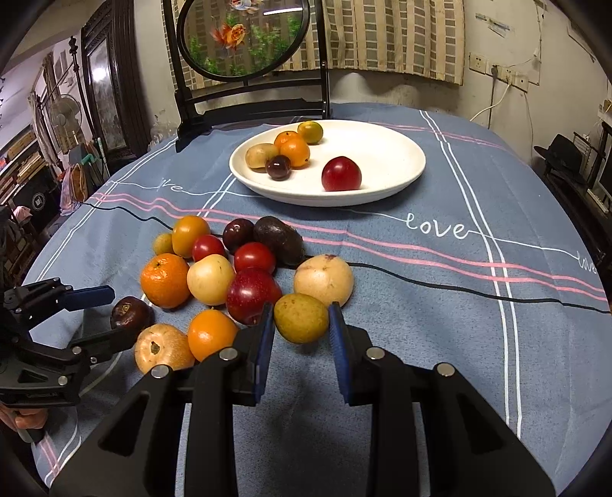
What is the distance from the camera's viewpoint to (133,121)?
1.06 meters

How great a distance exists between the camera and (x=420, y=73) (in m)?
0.61

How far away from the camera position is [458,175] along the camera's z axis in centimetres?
25.7

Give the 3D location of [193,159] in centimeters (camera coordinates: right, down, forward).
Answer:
(-20.5, -16.7, 38.2)

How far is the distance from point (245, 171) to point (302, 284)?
7.75 inches

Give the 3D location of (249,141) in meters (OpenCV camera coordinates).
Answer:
(-0.082, -0.167, 0.330)

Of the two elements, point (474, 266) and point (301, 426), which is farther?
point (474, 266)

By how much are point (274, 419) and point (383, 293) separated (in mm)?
112

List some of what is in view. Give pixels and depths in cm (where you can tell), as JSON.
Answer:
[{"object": "red plum", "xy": [340, 174], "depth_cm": 21.9}, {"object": "blue tablecloth", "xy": [439, 306], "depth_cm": 14.7}, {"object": "yellow-green fruit", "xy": [301, 318], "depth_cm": 10.9}, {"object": "white plate", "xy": [397, 180]}]

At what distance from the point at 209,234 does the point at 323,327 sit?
0.14 m

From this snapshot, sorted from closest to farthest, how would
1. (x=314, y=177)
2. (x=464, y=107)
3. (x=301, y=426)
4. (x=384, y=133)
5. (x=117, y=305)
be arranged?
1. (x=301, y=426)
2. (x=117, y=305)
3. (x=314, y=177)
4. (x=384, y=133)
5. (x=464, y=107)

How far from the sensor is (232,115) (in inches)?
18.01

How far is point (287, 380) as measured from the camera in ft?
0.42

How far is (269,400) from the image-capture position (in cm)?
11.9

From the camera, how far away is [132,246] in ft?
0.77

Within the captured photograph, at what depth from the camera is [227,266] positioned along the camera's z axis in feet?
0.53

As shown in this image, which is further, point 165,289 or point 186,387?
point 165,289

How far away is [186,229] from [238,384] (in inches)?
6.65
